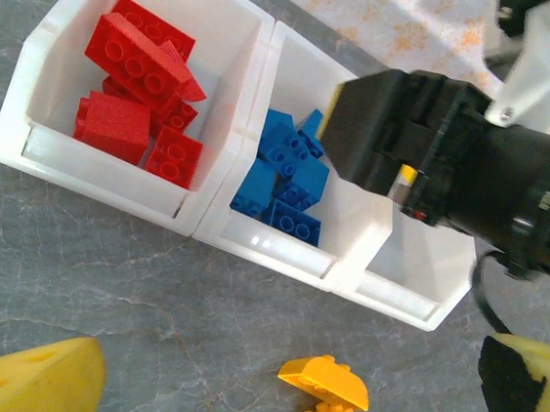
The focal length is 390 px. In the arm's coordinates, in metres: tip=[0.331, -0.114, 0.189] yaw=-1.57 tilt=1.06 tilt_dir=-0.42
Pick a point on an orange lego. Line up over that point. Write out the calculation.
Orange lego: pixel (329, 381)
Going straight down, the gripper lands at: (113, 385)
Offset right in the image ≈ 0.136 m
Offset up in the image ≈ 0.005 m
Image right, in the arm's axes = (cos(yaw), sin(yaw)) = (cos(-1.57), sin(-1.57)) = (0.001, -1.000)
Image up, in the arm's axes = (-sin(yaw), cos(yaw)) = (1.000, 0.001)
Move = offset right · image right + offset up · image up = 0.136 · (0.001, -1.000) + 0.005 · (1.000, 0.001) = (0.005, -0.136) m
Target = tip + move = (0.331, -0.114) + (0.005, -0.136) = (0.336, -0.250) m
Distance to move = √(0.005² + (-0.136)²) = 0.136 m
Lined up before moving (within 0.02 m)? 0.136 ≥ 0.02, so no
